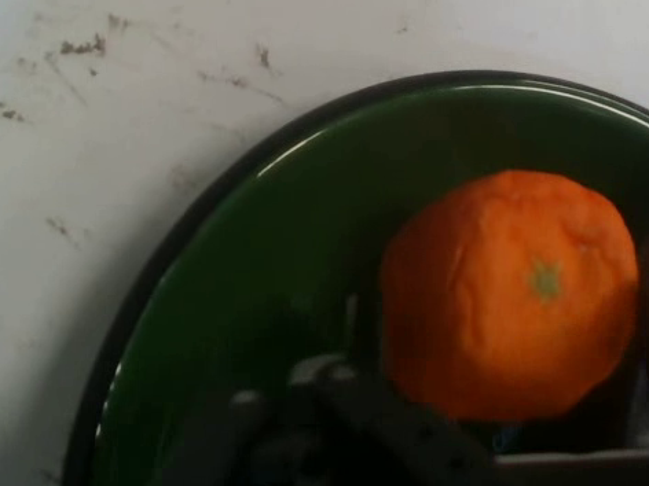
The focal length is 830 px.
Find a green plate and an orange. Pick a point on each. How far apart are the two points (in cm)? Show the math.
Green plate: at (264, 264), depth ≈ 21.1 cm
Orange: at (513, 264), depth ≈ 19.3 cm
Offset in the image plane ≈ 6.0 cm
Depth offset = 21.1 − 19.3 = 1.8 cm
Distance = √(offset in the image plane² + depth offset²) = √(6.0² + 1.8²) = 6.3 cm
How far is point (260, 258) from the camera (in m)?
0.21
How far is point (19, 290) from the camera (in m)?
0.20
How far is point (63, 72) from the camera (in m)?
0.22
